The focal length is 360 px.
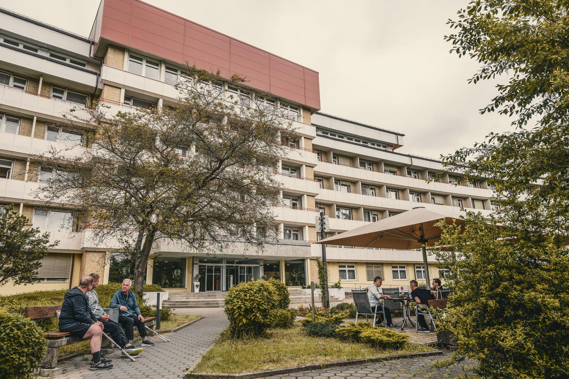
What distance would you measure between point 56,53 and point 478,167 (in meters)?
27.8

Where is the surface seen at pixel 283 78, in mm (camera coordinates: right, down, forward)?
(-116, -10040, 32250)

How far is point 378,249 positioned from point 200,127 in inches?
976

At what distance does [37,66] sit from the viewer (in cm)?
2248

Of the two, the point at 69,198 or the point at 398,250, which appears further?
the point at 398,250

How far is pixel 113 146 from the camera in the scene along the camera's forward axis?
12.3 metres

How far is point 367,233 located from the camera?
33.6ft

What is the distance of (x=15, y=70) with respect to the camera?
73.8 ft

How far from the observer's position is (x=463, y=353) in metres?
3.73

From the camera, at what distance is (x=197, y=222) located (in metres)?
13.2

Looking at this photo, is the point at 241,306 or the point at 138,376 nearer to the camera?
the point at 138,376

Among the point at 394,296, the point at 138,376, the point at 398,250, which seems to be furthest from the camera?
the point at 398,250

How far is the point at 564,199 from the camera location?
19.3 ft

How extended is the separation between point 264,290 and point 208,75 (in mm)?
8926

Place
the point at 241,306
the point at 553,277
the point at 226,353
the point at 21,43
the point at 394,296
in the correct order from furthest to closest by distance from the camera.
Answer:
the point at 21,43, the point at 394,296, the point at 241,306, the point at 226,353, the point at 553,277

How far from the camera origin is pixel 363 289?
30.5 metres

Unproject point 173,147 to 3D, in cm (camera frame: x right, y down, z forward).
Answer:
(-412, -157, 1327)

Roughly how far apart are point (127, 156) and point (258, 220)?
5303 millimetres

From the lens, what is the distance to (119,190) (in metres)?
12.1

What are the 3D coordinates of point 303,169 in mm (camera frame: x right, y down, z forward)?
(1675, -1790, 32031)

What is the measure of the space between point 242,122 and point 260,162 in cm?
169

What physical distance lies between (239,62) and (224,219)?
20164 mm

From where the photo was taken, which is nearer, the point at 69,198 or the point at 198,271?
the point at 69,198
